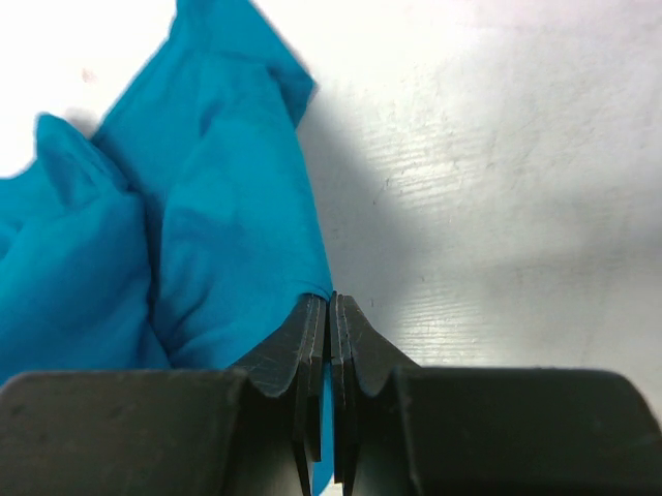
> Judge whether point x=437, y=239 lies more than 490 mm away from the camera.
no
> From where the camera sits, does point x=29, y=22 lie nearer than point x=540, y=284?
no
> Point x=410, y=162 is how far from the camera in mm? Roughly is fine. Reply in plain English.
The range from the camera to point x=410, y=162 is 259 mm.
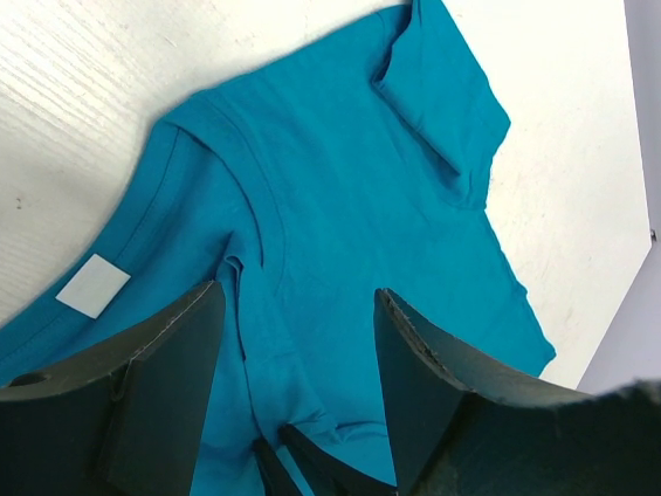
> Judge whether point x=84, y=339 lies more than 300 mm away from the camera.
no
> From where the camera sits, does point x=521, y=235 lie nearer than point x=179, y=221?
no
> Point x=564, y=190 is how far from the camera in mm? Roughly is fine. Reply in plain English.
The range from the camera to point x=564, y=190 is 535 mm.
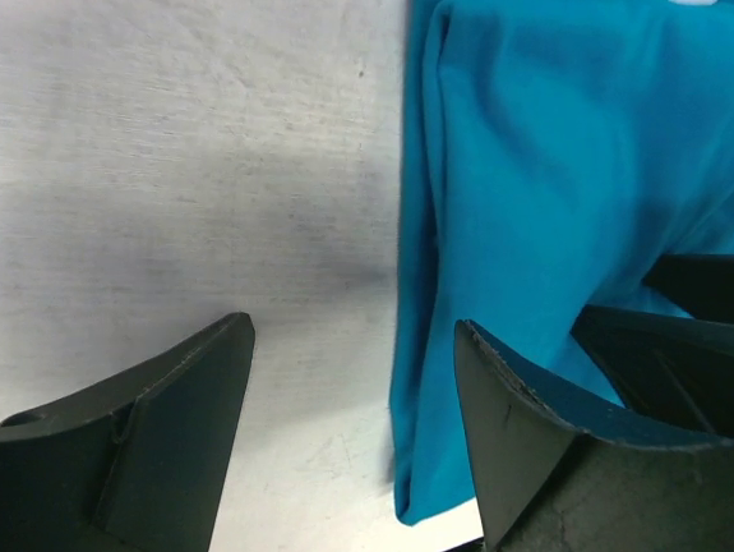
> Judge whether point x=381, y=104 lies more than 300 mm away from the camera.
no
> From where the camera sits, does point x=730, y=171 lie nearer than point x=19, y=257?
no
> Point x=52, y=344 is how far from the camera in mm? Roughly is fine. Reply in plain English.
The range from the camera to point x=52, y=344 is 124 mm.
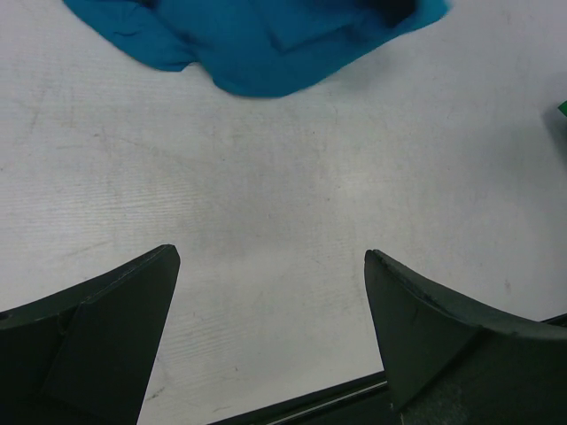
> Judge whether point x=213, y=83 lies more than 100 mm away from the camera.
yes
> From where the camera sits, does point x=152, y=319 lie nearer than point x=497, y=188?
yes
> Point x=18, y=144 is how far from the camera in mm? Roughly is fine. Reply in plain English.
The range from the camera to point x=18, y=144 is 282 mm.
